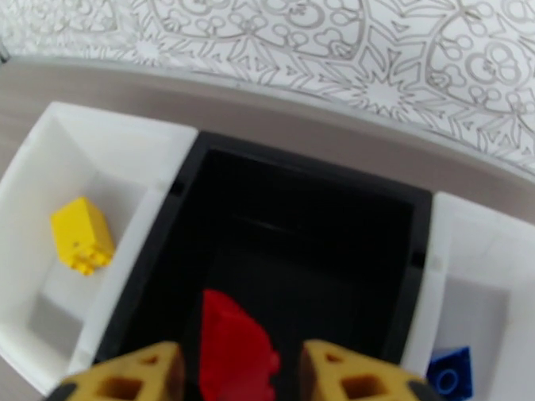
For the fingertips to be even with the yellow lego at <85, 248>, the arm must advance 9.7 centimetres.
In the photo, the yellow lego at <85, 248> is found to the left of the gripper.
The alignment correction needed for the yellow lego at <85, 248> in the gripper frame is 10.4 centimetres left and 3.4 centimetres down.
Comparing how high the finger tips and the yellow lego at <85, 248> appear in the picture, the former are lower.
